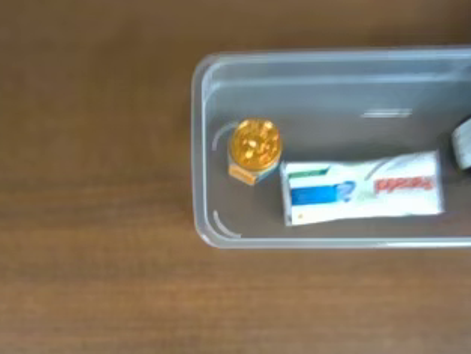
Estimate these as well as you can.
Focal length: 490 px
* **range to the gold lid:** 380 millimetres
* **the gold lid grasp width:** 39 millimetres
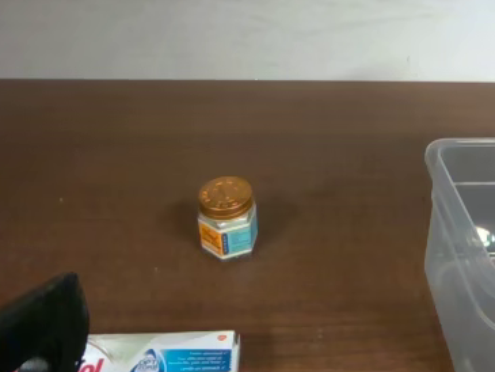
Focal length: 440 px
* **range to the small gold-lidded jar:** 318 millimetres
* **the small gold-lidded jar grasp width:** 42 millimetres
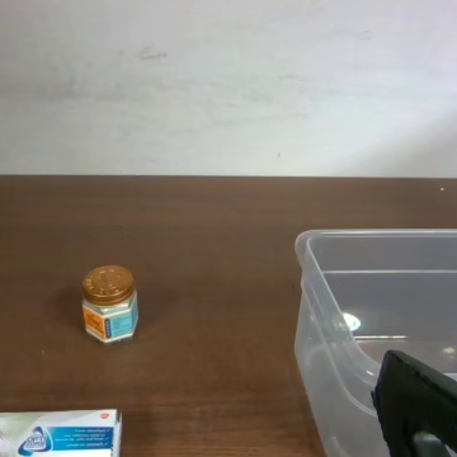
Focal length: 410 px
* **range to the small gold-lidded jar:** 324 millimetres
